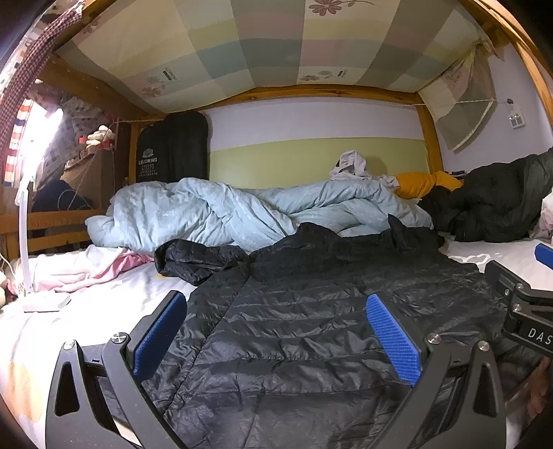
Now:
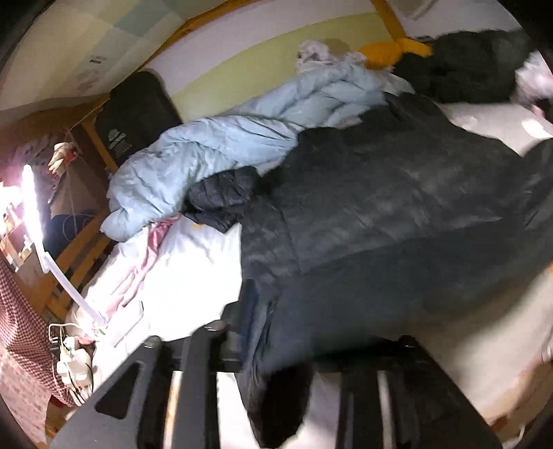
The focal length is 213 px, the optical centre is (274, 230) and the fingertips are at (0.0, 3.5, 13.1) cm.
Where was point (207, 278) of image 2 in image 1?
[130, 320]
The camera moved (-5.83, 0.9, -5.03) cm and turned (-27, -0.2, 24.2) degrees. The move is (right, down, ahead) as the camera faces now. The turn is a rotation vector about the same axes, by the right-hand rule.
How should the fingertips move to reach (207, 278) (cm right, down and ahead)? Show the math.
Match in image 1: (130, 320)
Lens distortion: too large to triangulate
Estimated depth ≈ 36.4 cm
Right of the camera ≈ -12.2 cm
Down from the camera ≈ 8.7 cm
From the fingertips = (right, down, depth) − fingertips = (-12.2, 8.7, 36.4) − (0.0, 3.5, 13.1) = (-12.2, 5.2, 23.3) cm
Between the fingers? no
